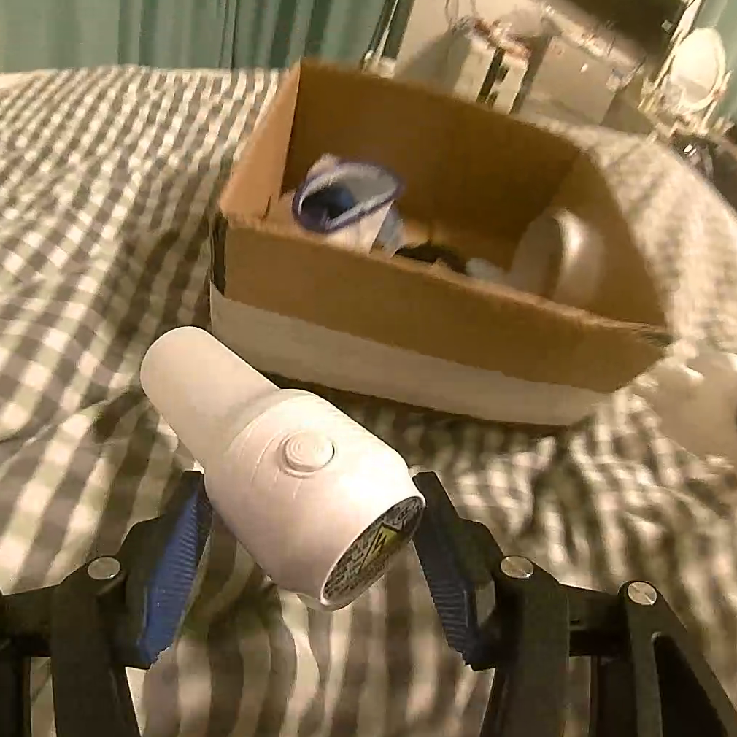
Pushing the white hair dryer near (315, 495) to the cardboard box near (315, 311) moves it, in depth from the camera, farther
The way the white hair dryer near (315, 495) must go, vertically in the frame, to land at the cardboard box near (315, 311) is up.
